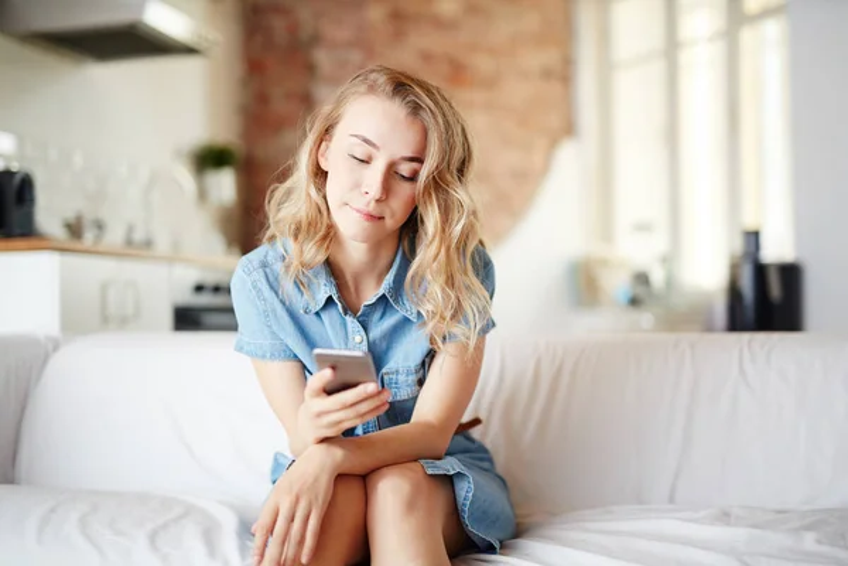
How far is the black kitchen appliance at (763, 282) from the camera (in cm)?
271.7
